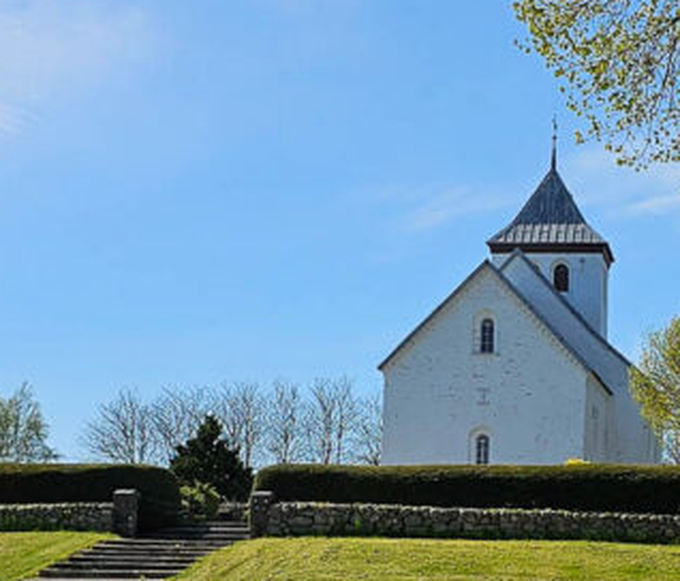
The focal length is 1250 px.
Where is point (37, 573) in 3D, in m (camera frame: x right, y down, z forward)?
(-6.55, 6.11, 26.29)

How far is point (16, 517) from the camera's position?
33.0 metres

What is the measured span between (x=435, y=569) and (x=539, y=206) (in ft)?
131

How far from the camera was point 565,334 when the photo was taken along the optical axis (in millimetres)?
54222

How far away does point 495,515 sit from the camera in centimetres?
3224

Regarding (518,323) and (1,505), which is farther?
(518,323)

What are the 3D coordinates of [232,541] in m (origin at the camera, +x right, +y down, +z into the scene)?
(-2.79, 6.50, 31.88)

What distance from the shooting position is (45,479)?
3505cm

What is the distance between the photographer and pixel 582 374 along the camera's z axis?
1826 inches

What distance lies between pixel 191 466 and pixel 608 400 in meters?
17.7

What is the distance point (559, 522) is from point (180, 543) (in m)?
9.67

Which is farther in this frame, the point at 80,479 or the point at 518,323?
the point at 518,323

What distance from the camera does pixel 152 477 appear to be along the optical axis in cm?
3552

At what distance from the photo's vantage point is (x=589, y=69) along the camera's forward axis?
35.9 feet

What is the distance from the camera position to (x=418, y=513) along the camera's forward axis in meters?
32.4

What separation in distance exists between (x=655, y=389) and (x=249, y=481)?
1657 cm

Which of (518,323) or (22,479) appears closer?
(22,479)

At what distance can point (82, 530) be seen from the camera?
105 ft

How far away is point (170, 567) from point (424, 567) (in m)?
5.83

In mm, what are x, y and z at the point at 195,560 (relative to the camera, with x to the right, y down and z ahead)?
(-3385, 6348, 28814)

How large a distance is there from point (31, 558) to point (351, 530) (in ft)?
28.1
